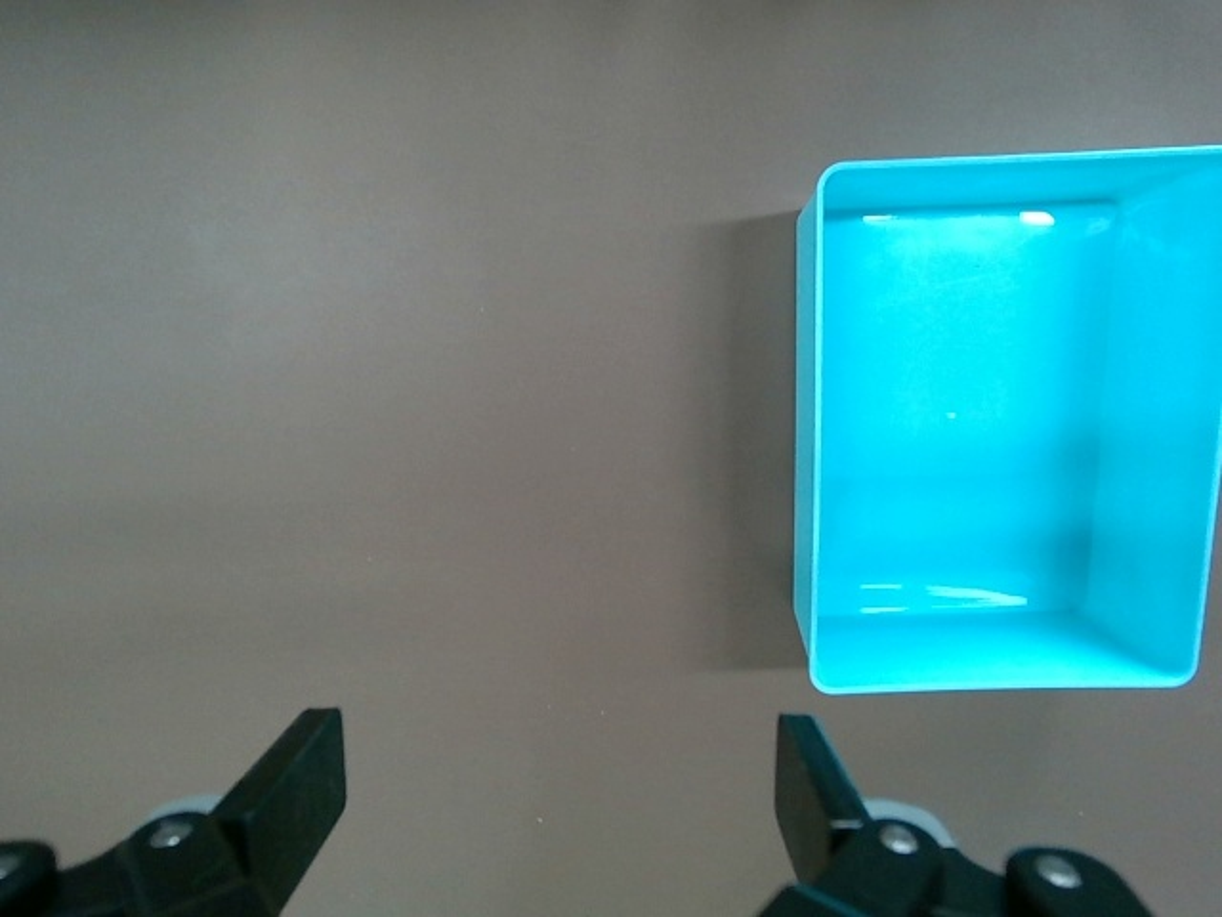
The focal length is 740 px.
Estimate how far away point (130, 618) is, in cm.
58.0
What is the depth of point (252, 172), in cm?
51.5
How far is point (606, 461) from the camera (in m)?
0.55
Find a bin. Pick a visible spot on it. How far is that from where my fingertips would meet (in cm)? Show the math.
Where the fingertips would meet: at (566, 730), depth ≈ 16.4 cm
Bin: at (814, 478), depth ≈ 44.5 cm
Forward = object depth − fingertip depth = 44.5 − 16.4 = 28.1 cm
Right of the fingertips ≈ 13.0 cm
Down from the fingertips ≈ -4.9 cm
Straight-line distance = √(forward² + right² + down²) = √(28.1² + 13.0² + (-4.9)²) = 31.3 cm
